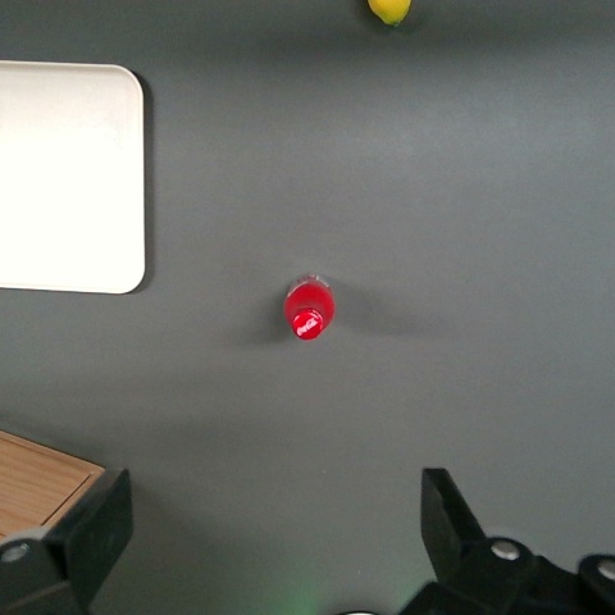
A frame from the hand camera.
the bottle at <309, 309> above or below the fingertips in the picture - above
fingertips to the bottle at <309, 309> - 13 inches
